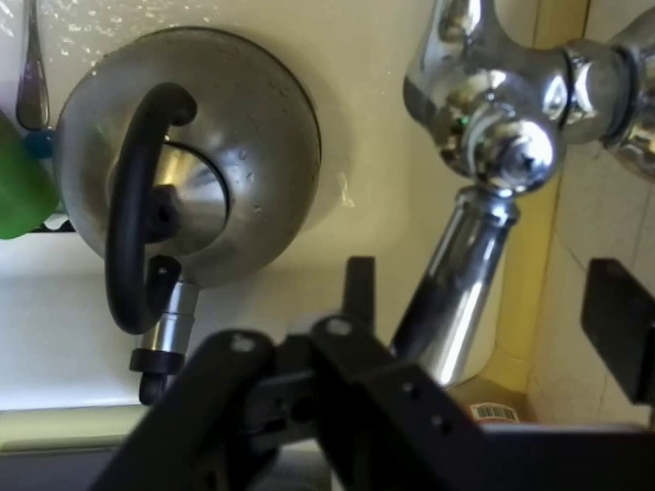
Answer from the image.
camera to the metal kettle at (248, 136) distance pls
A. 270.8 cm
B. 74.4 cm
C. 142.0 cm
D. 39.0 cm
D
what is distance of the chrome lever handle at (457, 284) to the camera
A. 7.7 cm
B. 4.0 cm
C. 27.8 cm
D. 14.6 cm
D
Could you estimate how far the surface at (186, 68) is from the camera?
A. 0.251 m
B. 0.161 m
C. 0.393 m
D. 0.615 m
C
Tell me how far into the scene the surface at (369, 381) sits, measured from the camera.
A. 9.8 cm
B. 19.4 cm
A
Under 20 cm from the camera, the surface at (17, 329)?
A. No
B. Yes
A
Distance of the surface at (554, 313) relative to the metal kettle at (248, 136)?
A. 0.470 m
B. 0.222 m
B
